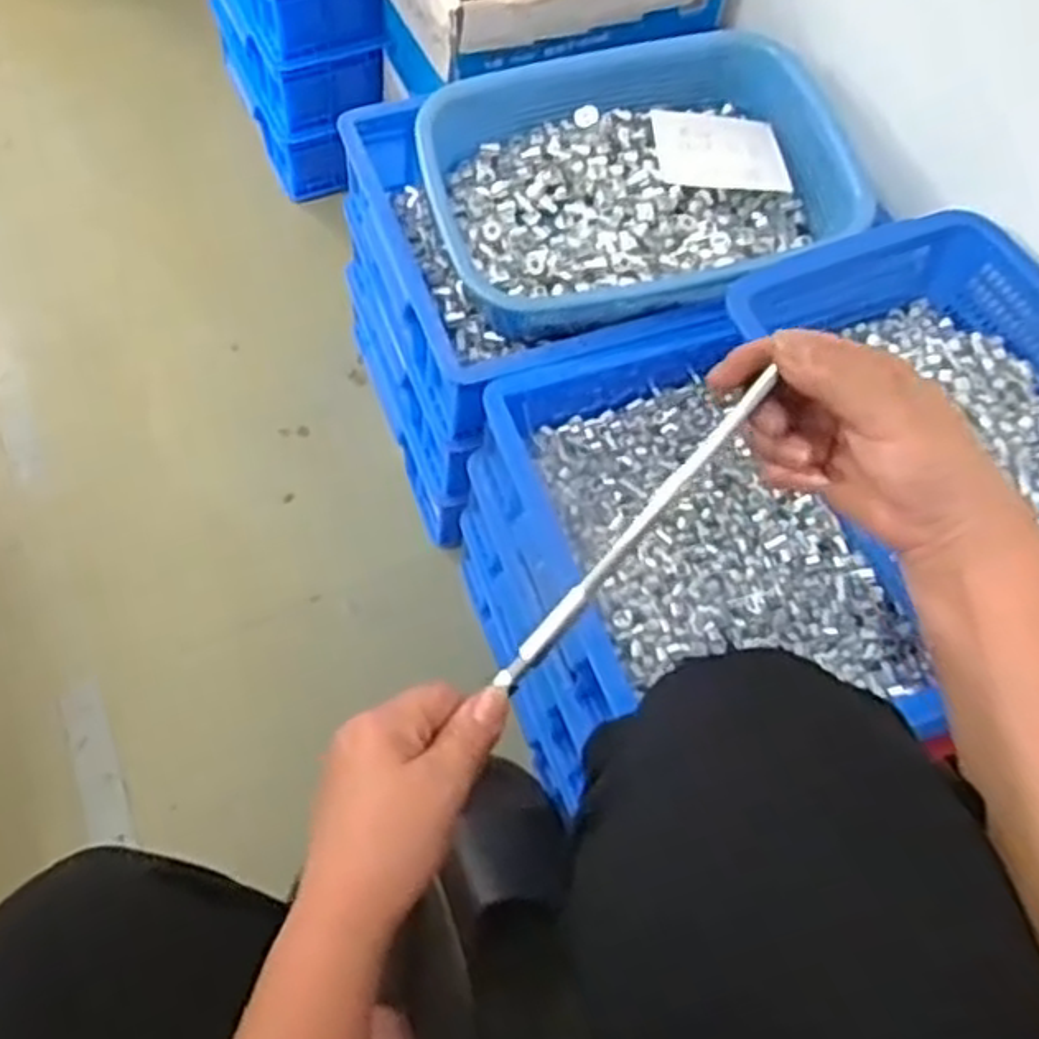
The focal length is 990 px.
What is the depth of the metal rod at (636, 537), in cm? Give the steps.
Edge pixels: (776, 368), (499, 690)
Real span ≈ 19.8 cm
Apparent span = √((776 - 499)² + (690 - 368)²) = 425 px
Distance = focal length × real span / apparent span = 990 × 19.8 / 425 = 46.1 cm
